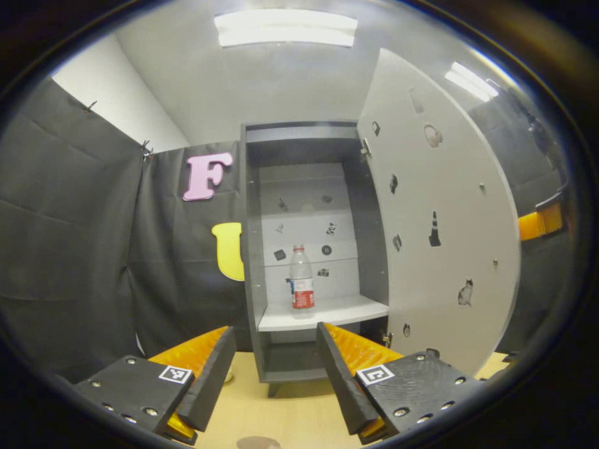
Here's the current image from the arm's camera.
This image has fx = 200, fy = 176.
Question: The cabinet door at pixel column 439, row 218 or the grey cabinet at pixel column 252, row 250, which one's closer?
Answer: the cabinet door

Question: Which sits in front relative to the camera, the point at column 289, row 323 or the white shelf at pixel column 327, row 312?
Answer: the point at column 289, row 323

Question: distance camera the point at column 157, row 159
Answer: 1.038 m

